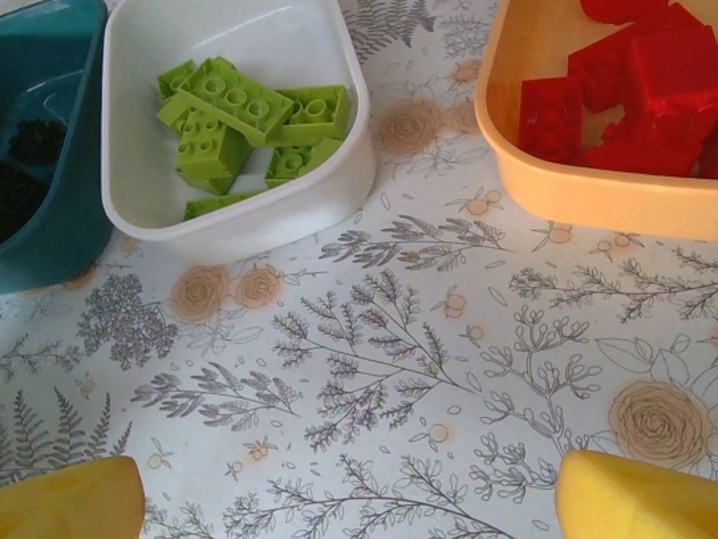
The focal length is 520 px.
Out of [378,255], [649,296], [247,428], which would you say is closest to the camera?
[649,296]

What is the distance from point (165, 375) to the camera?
0.309 meters

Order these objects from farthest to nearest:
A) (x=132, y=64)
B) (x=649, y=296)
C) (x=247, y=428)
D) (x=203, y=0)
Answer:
1. (x=203, y=0)
2. (x=132, y=64)
3. (x=247, y=428)
4. (x=649, y=296)

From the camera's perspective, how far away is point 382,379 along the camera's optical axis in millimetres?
273

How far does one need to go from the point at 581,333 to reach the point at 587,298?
0.76 inches

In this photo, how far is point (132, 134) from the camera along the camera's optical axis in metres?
0.344

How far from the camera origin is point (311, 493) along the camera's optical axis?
0.256 meters

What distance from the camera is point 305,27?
408 mm

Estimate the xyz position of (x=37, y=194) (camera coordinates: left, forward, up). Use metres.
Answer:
(0.241, 0.380, 0.056)

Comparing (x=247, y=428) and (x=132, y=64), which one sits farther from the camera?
(x=132, y=64)

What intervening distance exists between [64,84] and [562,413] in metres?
0.486

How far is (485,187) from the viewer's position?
0.307 m

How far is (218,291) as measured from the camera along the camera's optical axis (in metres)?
0.325

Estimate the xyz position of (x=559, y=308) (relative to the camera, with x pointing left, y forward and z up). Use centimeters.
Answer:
(-10.1, 26.5, -2.0)

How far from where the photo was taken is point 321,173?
26.0cm

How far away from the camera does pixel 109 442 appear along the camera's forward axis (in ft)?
0.979

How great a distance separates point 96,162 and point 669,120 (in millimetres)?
336

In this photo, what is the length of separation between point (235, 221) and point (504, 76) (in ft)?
0.535

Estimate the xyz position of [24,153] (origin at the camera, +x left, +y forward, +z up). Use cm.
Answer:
(27.9, 42.2, 9.7)

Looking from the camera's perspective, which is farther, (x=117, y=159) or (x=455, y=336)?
(x=117, y=159)

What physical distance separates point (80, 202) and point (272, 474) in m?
0.213

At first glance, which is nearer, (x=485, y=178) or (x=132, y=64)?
(x=485, y=178)

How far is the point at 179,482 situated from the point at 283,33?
0.334 m
